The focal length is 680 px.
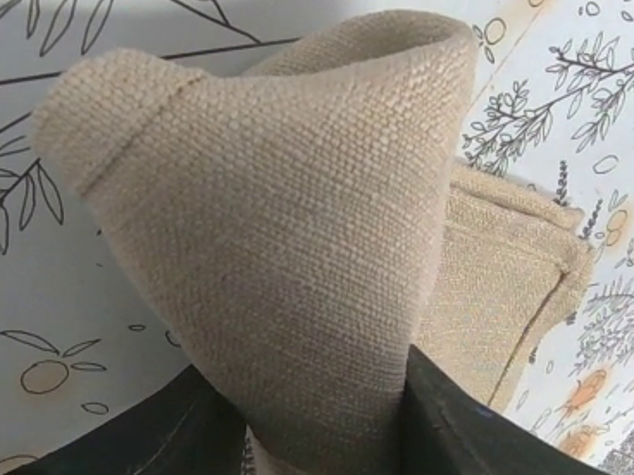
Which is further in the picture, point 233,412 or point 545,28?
point 545,28

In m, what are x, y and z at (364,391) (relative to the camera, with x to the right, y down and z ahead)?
(0.008, 0.027, 0.117)

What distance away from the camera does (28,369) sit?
0.125 metres

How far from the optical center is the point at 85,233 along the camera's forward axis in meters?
0.118

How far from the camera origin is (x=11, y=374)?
12.3 centimetres

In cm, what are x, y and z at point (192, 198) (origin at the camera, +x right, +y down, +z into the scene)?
(-1.7, -0.5, 9.5)

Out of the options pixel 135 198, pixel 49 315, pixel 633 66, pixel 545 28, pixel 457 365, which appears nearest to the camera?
pixel 135 198

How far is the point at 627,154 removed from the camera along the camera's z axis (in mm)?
197

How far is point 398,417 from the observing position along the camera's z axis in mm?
124

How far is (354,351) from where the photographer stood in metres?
0.112

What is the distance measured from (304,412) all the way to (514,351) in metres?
0.117

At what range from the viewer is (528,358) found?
0.721 feet

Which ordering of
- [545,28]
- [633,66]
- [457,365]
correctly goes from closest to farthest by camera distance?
[545,28] < [633,66] < [457,365]

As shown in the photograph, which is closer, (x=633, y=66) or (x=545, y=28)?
(x=545, y=28)

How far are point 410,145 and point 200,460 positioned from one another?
0.182ft

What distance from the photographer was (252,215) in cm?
9.7

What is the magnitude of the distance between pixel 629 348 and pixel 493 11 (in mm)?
176

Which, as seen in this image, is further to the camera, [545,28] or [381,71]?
[545,28]

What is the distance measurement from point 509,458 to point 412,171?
45 mm

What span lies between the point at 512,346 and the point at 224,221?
0.143 metres

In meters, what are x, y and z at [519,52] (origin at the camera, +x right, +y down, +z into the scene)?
(0.046, -0.041, 0.153)

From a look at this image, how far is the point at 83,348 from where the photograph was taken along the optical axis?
129mm

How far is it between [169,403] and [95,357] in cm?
3.7
